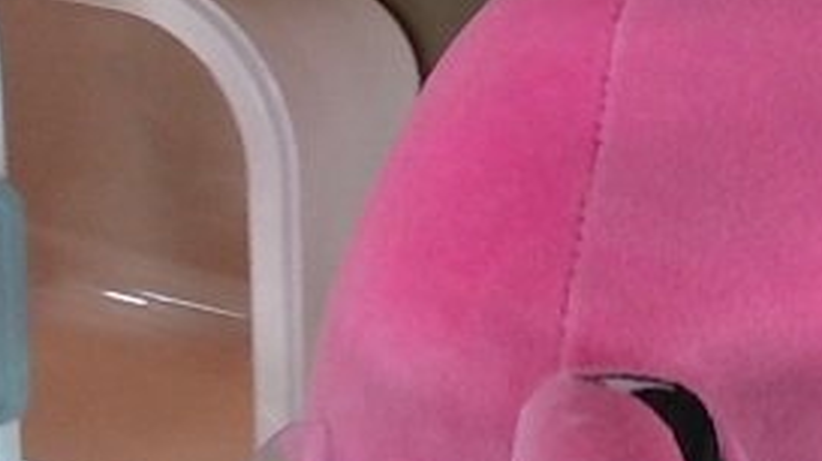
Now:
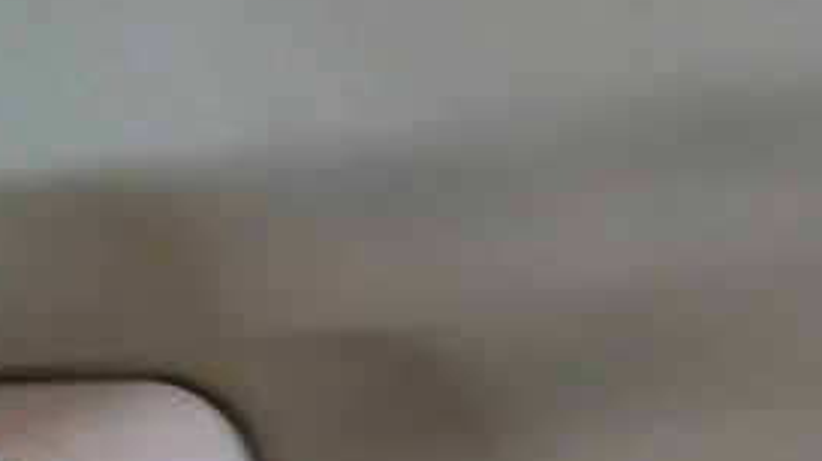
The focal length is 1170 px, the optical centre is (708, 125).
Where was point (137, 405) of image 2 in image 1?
out of view
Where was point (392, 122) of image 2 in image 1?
out of view
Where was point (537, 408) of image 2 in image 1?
hidden
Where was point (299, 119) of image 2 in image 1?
out of view
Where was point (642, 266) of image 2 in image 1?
out of view
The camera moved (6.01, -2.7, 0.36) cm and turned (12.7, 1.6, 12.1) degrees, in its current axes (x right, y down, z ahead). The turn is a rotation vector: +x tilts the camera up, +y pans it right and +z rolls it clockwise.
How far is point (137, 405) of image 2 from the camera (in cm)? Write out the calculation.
Match in image 1: out of view, so can't triangulate
Estimated depth ≈ 45.2 cm
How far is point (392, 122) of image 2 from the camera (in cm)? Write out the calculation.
Match in image 1: out of view, so can't triangulate
Estimated depth ≈ 46.1 cm
